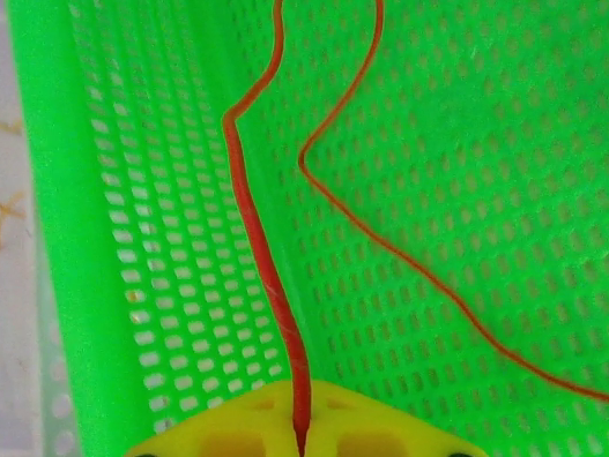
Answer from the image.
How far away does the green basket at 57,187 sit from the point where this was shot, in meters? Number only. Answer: 0.150
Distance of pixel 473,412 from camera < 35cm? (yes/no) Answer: yes
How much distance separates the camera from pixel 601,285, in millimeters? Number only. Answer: 166
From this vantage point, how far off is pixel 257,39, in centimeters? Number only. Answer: 23.3
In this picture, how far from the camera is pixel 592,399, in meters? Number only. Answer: 0.164
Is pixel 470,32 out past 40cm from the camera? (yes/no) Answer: no
